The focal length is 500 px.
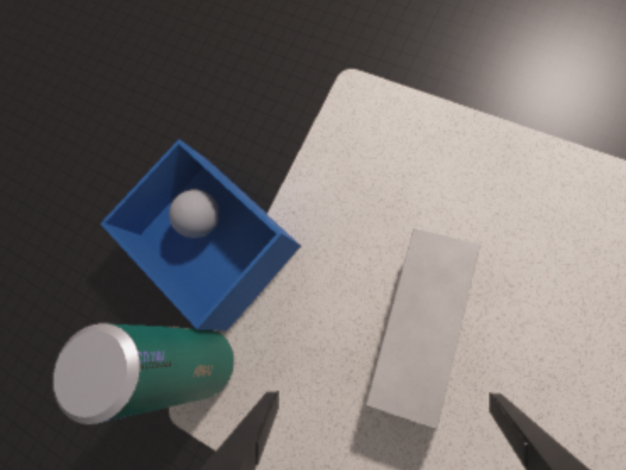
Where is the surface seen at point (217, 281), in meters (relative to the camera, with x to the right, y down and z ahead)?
(-0.078, 0.037, 0.431)

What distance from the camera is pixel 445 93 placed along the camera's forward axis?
0.413m

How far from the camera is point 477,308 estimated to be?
0.371 metres

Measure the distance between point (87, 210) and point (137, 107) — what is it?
10.9 centimetres

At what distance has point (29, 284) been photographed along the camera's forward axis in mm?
487

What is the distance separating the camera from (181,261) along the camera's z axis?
44.4 centimetres

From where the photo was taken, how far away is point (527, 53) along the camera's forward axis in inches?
15.74

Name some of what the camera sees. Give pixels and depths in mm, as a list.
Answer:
- ball (193,213): 407 mm
- bin (207,256): 438 mm
- block (423,328): 342 mm
- can (139,371): 294 mm

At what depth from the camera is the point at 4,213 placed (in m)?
0.512

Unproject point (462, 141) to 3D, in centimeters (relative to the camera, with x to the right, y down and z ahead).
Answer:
(12.4, -7.8, 39.9)

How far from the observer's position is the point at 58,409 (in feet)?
1.483

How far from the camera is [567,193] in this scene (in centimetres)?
36.8
